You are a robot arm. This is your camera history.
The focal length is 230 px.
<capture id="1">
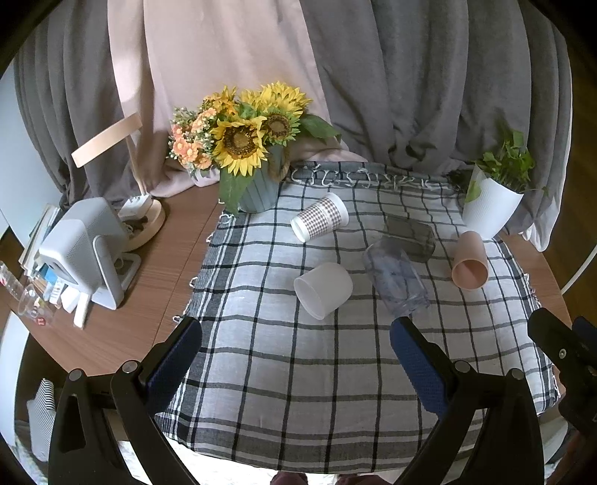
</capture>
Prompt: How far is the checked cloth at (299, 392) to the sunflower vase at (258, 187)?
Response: 37.5 cm

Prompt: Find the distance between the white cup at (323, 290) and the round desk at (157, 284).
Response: 32.6 cm

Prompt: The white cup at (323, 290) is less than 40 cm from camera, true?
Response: yes

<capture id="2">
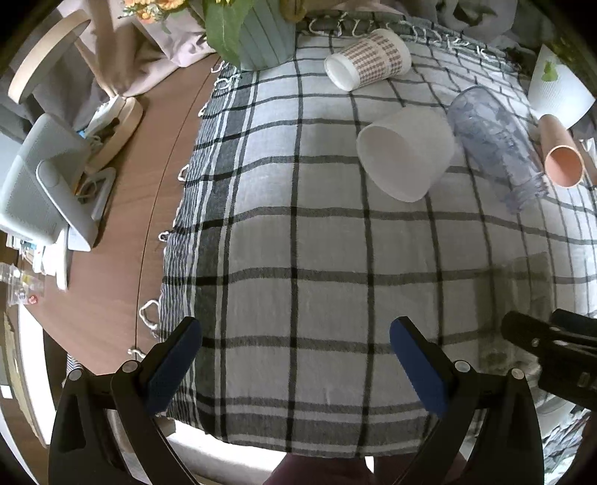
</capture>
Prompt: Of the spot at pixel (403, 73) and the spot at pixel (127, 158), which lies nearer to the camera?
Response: the spot at pixel (403, 73)

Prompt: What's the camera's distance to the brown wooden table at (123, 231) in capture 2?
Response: 23.6 cm

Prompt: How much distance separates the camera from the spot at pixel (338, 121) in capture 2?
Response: 21.2 cm

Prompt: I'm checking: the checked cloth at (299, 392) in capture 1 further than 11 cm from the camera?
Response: yes

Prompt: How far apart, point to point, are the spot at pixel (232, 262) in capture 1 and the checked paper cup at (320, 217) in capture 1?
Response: 17.9 cm

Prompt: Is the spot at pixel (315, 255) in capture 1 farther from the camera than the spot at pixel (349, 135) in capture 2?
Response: yes

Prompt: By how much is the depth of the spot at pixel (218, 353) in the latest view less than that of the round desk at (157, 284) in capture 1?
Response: 22.0 cm

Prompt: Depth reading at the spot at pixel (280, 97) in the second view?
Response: 23.6 cm

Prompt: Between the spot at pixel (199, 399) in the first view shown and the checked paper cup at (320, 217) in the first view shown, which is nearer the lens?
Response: the spot at pixel (199, 399) in the first view shown

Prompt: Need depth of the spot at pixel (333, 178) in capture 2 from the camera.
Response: 19.5 cm

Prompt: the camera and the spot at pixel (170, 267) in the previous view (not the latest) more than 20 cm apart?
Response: yes

